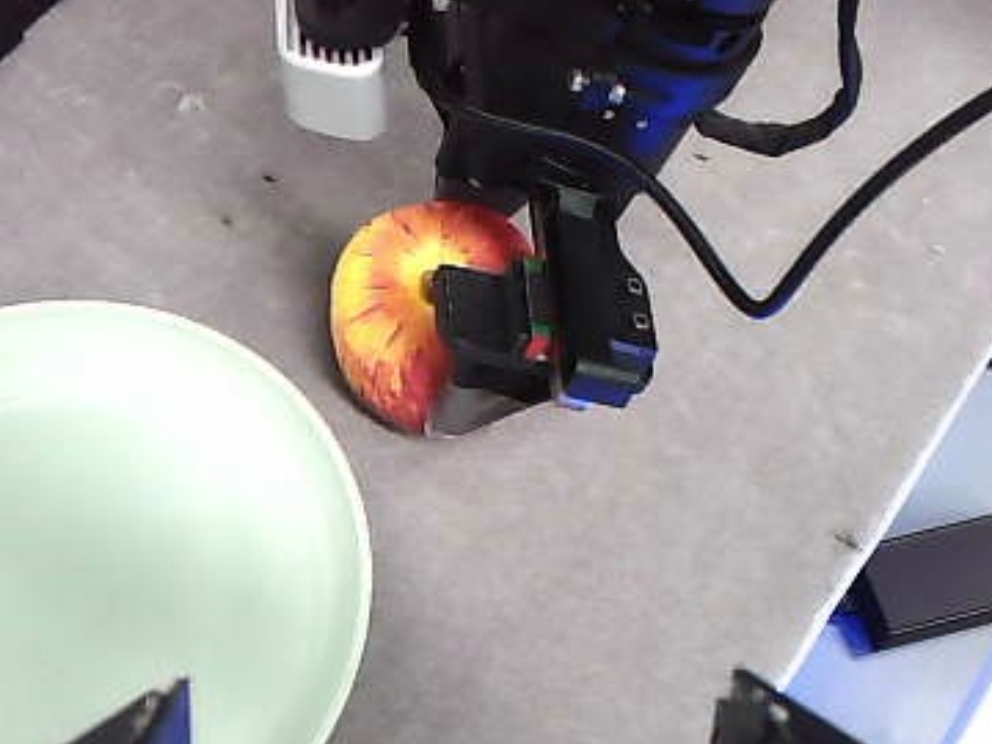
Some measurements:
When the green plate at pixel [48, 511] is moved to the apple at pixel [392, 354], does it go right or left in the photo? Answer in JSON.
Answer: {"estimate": "right"}
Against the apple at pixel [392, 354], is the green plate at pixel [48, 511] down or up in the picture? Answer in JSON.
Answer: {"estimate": "down"}
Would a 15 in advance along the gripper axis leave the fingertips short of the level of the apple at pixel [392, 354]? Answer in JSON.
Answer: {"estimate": false}
